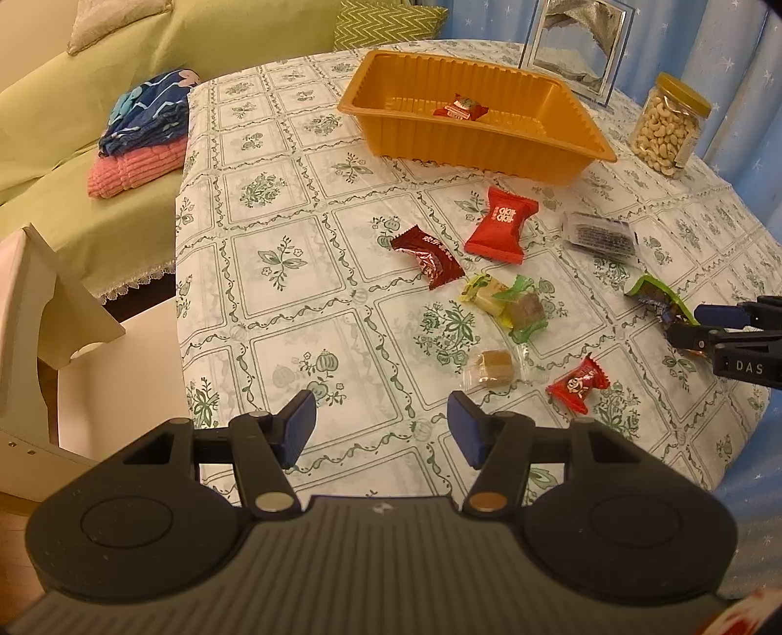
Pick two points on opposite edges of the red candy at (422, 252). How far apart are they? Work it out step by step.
True size ≈ 5.1 cm
Edge pixels: (404, 232), (450, 281)
Size in the image = √((450 − 404)² + (281 − 232)²) = 67 px
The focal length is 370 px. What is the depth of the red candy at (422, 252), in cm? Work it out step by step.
Depth = focal length × true size ÷ size in the image = 370 × 5.1 ÷ 67 = 28.2 cm
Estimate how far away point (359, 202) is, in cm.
30.9
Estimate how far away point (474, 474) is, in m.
0.186
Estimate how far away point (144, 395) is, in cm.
52.8
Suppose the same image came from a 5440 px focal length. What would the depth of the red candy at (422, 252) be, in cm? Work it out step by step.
Depth = focal length × true size ÷ size in the image = 5440 × 5.1 ÷ 67 = 414.1 cm
